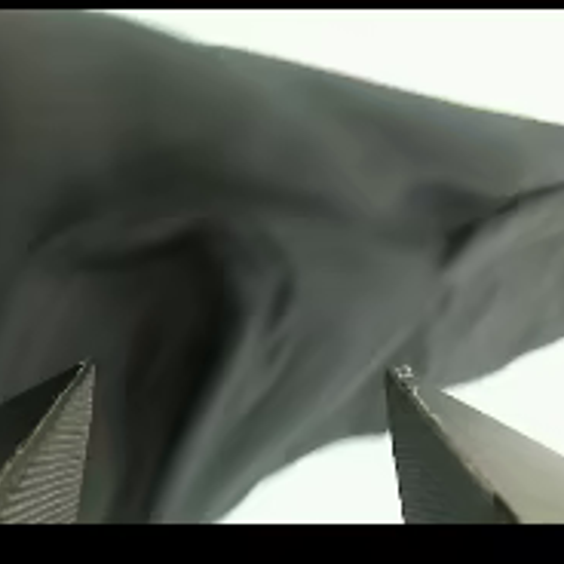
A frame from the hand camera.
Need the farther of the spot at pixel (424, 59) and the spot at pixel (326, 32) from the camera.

the spot at pixel (424, 59)

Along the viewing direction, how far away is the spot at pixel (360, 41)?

268 millimetres

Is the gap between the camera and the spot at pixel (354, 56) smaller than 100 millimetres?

no

